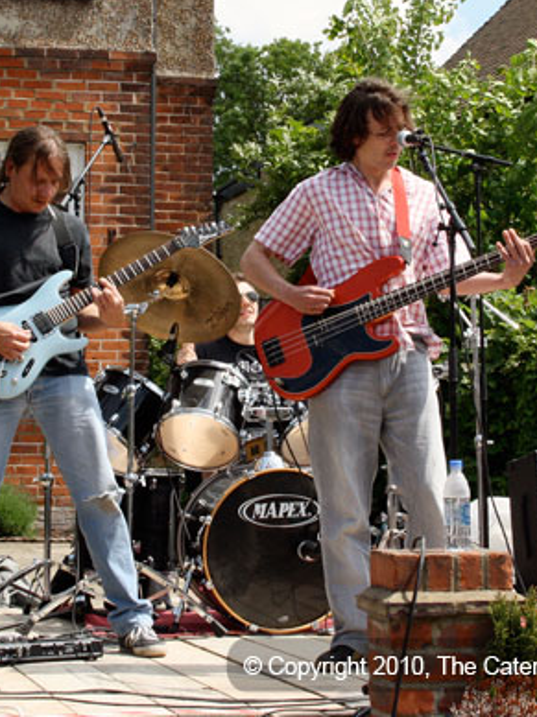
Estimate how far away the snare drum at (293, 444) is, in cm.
723.4
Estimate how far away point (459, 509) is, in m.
5.098
